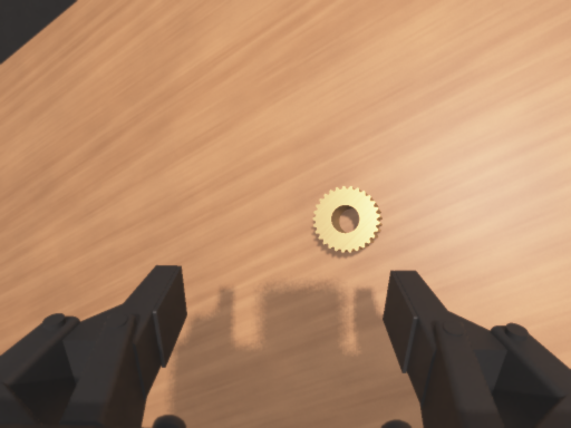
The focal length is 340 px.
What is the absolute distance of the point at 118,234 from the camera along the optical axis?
258 mm

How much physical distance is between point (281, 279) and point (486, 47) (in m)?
0.172

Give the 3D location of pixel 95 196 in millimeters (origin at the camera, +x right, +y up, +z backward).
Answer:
(-149, 14, -268)

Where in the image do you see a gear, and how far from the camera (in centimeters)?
(332,216), 18.5 centimeters

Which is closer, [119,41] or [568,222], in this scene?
[568,222]

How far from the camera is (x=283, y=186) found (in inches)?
8.52

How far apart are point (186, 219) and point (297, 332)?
0.350 ft

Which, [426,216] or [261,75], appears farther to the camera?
[261,75]

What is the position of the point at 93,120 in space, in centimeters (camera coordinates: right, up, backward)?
(-15.4, 7.4, -27.4)

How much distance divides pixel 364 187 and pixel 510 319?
0.325 ft

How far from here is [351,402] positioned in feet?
0.636

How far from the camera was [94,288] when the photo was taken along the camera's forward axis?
262 millimetres

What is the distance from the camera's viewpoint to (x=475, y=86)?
0.603 ft

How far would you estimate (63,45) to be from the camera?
0.957 ft

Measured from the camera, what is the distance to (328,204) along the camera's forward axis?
0.182 m

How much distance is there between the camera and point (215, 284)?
0.747ft

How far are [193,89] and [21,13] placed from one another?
221.9 centimetres

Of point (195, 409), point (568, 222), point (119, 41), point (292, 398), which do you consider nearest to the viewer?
point (568, 222)
